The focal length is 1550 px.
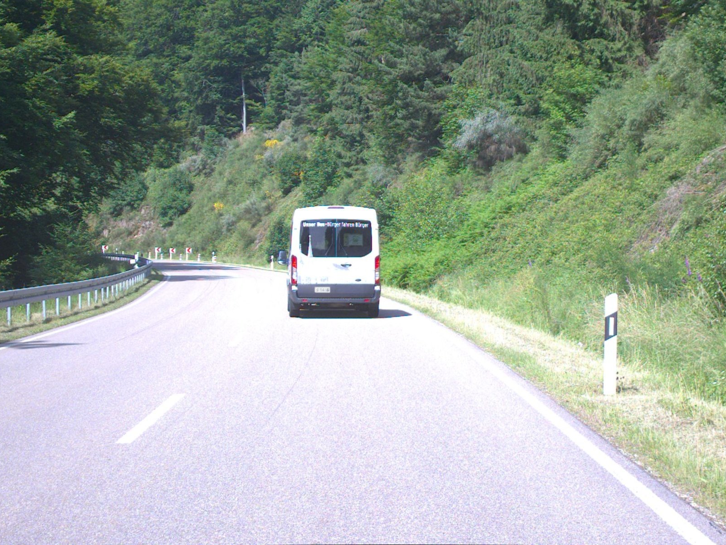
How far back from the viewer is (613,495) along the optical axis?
387 inches

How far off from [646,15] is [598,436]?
181 ft

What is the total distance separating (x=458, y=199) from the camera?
70459 millimetres

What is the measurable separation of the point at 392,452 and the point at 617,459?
1.67 metres

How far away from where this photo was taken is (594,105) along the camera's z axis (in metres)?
62.7

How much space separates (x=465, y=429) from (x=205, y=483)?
362cm

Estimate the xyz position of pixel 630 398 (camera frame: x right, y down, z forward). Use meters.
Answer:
(2.72, 1.27, 15.81)

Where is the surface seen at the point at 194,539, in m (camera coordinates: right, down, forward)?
(-0.88, 1.40, 8.21)

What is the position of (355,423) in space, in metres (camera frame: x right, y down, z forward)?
(-0.06, 1.30, 13.49)

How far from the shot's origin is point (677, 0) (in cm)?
6611

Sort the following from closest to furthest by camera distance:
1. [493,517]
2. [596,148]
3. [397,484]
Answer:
1. [493,517]
2. [397,484]
3. [596,148]

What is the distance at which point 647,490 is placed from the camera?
32.6ft

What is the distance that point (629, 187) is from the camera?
46787 mm

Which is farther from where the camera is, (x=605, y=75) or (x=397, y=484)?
(x=605, y=75)

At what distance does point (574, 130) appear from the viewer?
206 feet

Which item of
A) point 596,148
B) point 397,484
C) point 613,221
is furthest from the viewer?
point 596,148

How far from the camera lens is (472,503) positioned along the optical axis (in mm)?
9499

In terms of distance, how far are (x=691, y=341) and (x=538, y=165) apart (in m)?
48.8

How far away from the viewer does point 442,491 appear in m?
9.91

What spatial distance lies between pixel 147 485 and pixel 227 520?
1.32m

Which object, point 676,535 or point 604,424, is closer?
point 676,535

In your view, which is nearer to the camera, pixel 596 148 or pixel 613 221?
pixel 613 221

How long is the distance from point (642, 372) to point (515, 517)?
11.5 meters
